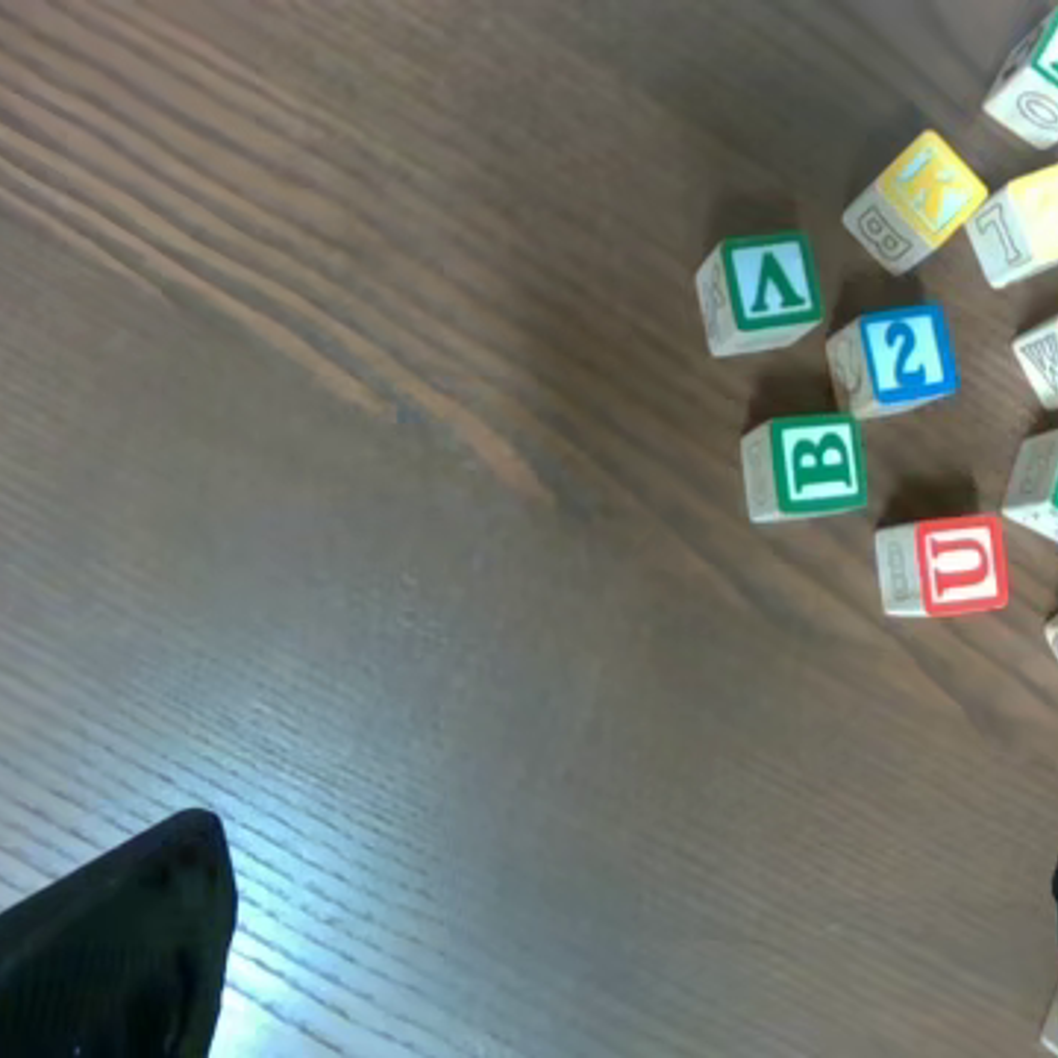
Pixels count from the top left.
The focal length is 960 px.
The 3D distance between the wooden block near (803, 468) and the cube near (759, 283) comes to 6.0cm.
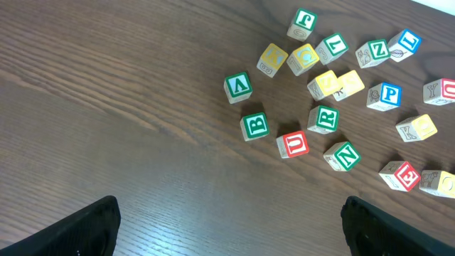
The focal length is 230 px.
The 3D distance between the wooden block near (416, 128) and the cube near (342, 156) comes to 11.9cm.
